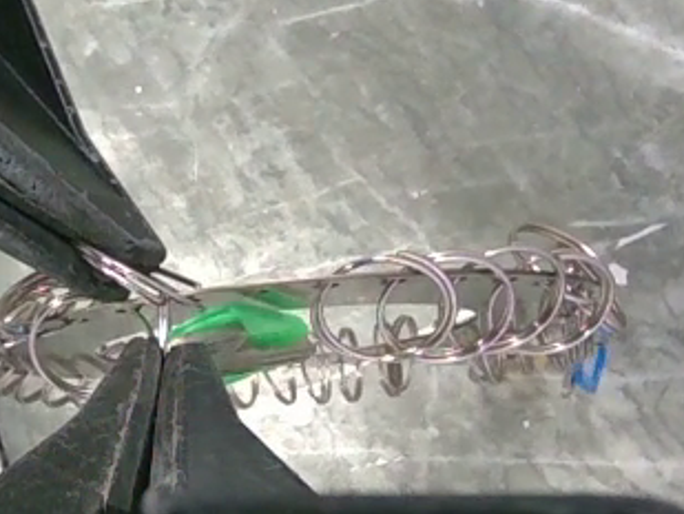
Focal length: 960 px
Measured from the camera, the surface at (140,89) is 41.3cm away.
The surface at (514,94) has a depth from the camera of 36.8cm.
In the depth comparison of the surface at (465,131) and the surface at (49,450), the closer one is the surface at (49,450).
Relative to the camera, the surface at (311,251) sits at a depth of 38.0cm.
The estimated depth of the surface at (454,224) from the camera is 36.6cm.
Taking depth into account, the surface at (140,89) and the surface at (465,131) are 14.3cm apart.
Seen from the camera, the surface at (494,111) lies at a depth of 36.9cm.
